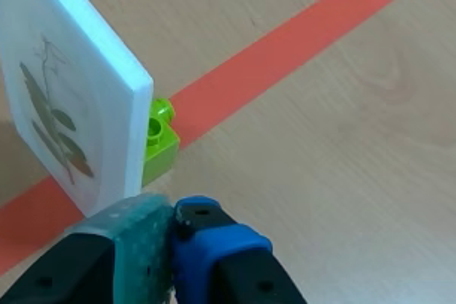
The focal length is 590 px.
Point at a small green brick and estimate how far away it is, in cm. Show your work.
Pixel: (163, 136)
Edge pixels: (159, 176), (167, 99)
Size in the image = sqrt((167 - 159)**2 + (176 - 99)**2) = 77 px
Actual size ~ 2.7 cm
Distance = focal length * actual size / size in the image = 590 * 2.7 / 77 = 20.7 cm
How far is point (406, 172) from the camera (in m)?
0.229
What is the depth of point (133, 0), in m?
0.240
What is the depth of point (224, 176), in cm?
21.5
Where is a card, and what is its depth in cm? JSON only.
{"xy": [54, 75], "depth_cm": 14.2}
